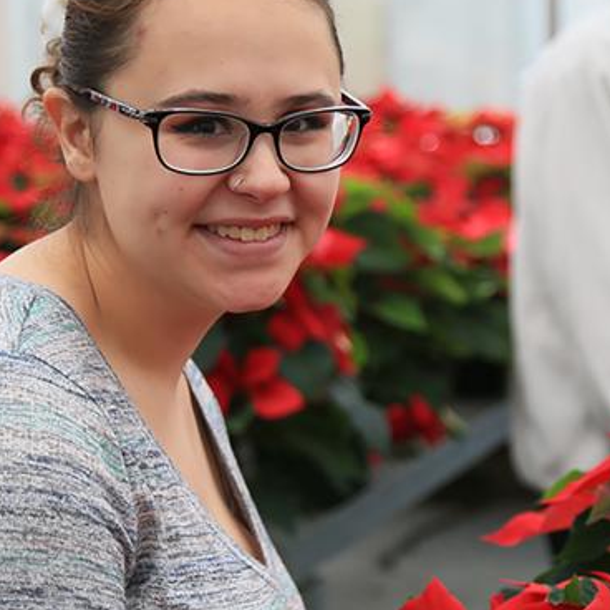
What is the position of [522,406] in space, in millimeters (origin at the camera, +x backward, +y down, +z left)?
(-3034, 181, -385)

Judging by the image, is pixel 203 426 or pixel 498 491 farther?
pixel 498 491

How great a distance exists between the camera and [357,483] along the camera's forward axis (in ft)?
10.3

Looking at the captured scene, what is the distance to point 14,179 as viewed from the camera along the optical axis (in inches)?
141

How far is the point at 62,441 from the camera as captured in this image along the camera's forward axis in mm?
1187

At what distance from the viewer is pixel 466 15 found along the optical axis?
9173mm

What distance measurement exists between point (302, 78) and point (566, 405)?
1.72m

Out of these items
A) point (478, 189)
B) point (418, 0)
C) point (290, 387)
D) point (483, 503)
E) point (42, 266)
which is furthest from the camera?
point (418, 0)

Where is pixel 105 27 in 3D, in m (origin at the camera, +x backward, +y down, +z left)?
(-1.32, -0.21, 0.15)

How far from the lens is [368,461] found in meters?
3.17

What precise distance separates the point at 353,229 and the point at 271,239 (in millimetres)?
2087

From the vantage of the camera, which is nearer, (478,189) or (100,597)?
(100,597)

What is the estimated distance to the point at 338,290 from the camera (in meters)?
3.12

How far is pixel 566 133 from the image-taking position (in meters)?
2.76

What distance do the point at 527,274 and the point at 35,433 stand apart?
193 cm

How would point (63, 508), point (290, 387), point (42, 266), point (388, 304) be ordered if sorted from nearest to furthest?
1. point (63, 508)
2. point (42, 266)
3. point (290, 387)
4. point (388, 304)

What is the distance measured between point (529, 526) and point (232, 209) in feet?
1.68

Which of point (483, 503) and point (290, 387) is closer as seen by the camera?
point (290, 387)

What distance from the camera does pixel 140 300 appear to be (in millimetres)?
1385

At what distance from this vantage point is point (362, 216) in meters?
3.47

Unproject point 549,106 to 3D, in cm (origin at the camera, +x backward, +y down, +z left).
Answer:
(-280, -32, -40)

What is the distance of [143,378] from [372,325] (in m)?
2.11

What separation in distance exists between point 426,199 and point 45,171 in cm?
104
